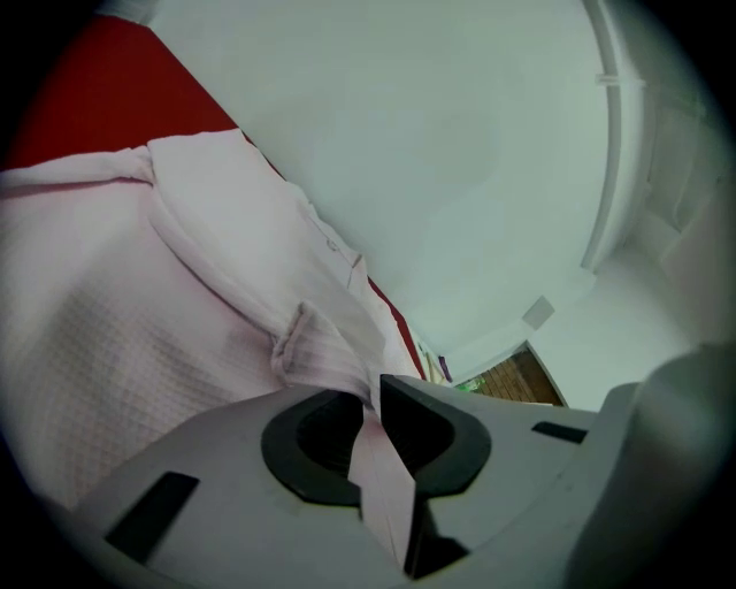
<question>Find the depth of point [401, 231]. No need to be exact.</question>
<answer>~447 mm</answer>
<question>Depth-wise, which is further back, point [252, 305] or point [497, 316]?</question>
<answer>point [497, 316]</answer>
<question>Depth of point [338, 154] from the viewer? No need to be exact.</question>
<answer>~296 mm</answer>
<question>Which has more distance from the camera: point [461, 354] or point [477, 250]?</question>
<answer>point [461, 354]</answer>
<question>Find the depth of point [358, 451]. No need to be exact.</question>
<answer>~121 mm</answer>
